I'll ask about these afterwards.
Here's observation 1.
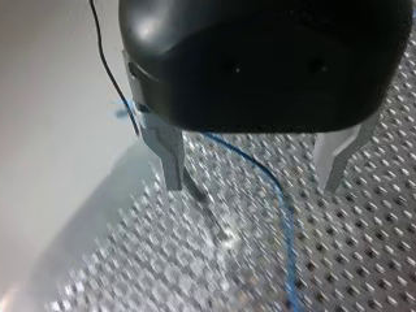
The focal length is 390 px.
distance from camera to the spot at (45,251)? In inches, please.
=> 17.4
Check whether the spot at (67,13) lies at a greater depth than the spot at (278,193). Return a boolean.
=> True
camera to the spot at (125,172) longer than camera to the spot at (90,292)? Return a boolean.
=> True
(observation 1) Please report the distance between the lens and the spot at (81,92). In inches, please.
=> 21.8
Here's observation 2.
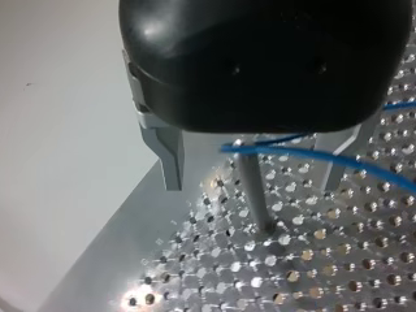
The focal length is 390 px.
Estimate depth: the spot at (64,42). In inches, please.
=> 53.2
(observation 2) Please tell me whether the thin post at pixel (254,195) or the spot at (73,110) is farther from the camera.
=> spot at (73,110)
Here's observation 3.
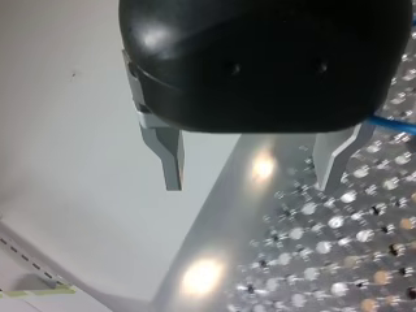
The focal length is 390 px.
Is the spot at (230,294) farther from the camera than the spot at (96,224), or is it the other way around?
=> spot at (96,224)
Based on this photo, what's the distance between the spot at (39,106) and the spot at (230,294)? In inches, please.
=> 47.5
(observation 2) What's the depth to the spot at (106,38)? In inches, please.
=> 52.1
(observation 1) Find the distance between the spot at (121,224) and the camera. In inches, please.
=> 17.2
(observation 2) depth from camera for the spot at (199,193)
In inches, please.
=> 13.3
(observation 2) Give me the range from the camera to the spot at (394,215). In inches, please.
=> 11.8
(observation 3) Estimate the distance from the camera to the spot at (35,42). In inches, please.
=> 55.2
